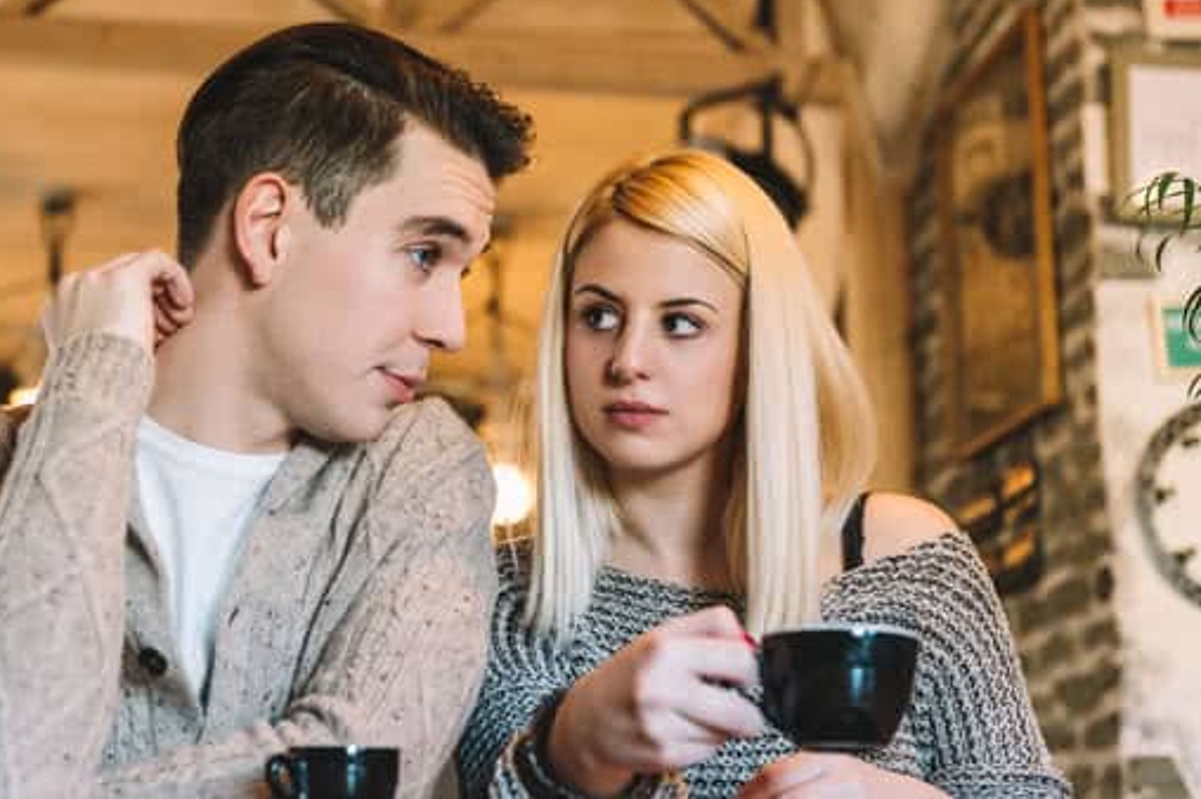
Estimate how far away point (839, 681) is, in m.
1.244
